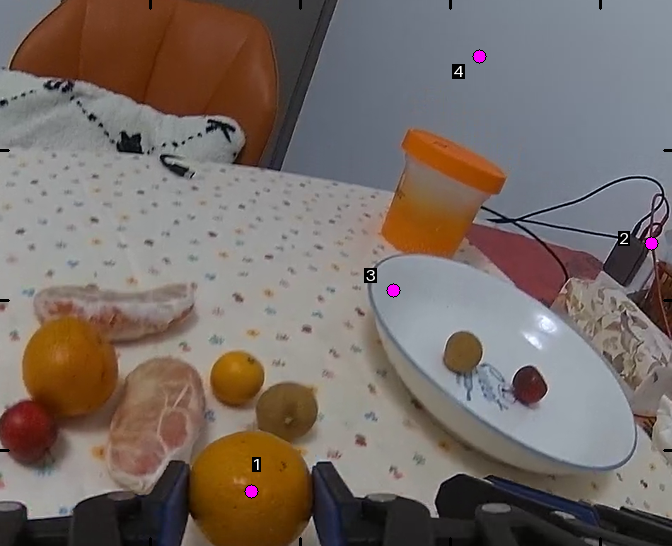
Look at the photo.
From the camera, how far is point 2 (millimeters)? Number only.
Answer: 677
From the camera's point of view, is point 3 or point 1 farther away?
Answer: point 3
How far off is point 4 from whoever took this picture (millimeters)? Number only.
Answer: 1191
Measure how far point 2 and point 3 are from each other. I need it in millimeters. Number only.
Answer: 545
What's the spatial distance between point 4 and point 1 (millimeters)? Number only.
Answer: 1281
